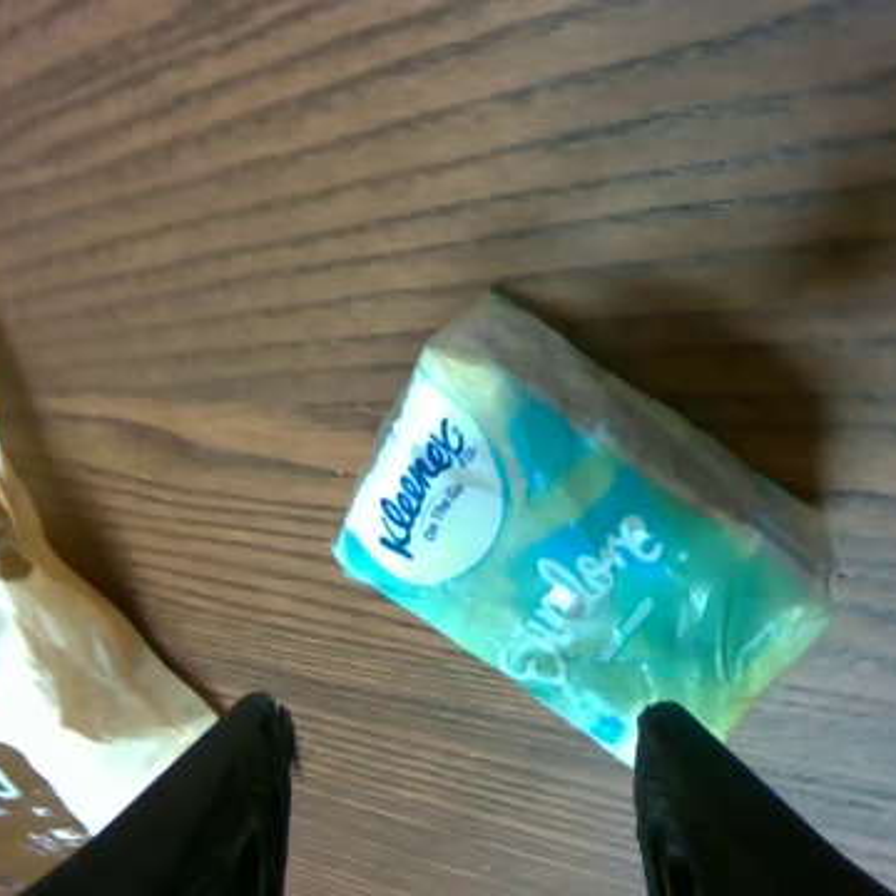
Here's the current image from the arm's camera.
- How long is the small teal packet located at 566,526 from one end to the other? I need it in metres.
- My estimate is 0.072 m.
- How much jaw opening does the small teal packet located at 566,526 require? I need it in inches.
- Around 2.0 in, I'd say.
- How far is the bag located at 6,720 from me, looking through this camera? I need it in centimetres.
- Its depth is about 19.4 cm.
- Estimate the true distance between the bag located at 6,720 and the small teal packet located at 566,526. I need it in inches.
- Estimated: 6.2 in.
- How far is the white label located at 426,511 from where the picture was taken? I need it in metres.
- Somewhere near 0.131 m.
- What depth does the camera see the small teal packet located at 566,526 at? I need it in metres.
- Maybe 0.121 m.
